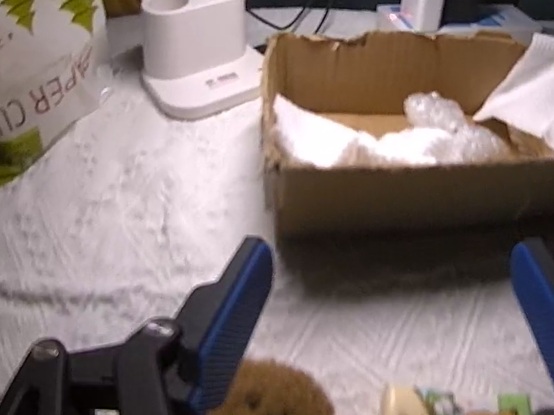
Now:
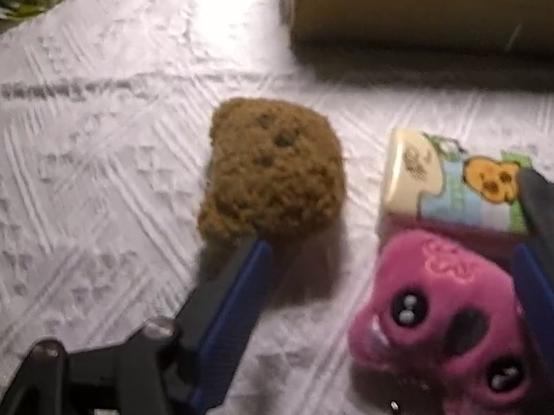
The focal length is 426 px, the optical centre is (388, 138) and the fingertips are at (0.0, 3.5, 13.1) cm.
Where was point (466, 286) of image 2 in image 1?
out of view
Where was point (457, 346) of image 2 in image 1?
out of view
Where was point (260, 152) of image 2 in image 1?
out of view
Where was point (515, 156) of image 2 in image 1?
[513, 398]
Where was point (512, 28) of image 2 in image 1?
[520, 203]
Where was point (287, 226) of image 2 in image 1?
out of view
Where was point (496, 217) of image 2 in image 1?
out of view
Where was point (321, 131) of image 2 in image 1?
[310, 410]
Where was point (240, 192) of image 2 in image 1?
out of view
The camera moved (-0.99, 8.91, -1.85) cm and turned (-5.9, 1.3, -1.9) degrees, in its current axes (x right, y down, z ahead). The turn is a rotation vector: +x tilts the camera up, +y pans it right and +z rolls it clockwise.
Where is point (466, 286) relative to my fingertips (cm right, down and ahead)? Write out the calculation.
Same point in image 1: out of view, so can't triangulate
Depth by eye ≈ 12.4 cm
Right of the camera ≈ 2.4 cm
Down from the camera ≈ 4.6 cm
From the fingertips = (right, down, depth) - fingertips = (2.4, 4.6, 12.4) - (0.0, 3.5, 13.1) = (2.4, 1.1, -0.7) cm
Is that point where the fingertips would close? maybe
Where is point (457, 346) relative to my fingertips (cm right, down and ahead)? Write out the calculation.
Same point in image 1: out of view, so can't triangulate
Depth by eye ≈ 11.5 cm
Right of the camera ≈ 2.1 cm
Down from the camera ≈ 6.2 cm
From the fingertips = (right, down, depth) - fingertips = (2.1, 6.2, 11.5) - (0.0, 3.5, 13.1) = (2.1, 2.7, -1.6) cm
Is that point where the fingertips would close? no
